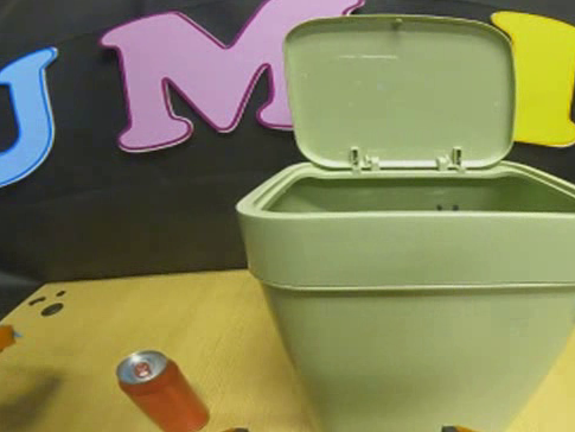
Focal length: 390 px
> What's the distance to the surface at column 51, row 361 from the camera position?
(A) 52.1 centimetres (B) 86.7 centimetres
A
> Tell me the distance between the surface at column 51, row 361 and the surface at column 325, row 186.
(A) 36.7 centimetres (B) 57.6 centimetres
B
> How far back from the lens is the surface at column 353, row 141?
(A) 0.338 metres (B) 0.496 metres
A
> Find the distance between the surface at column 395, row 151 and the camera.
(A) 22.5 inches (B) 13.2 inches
B
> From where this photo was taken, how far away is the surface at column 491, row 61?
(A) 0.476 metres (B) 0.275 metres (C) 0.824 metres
B
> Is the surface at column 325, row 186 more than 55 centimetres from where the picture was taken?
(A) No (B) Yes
A
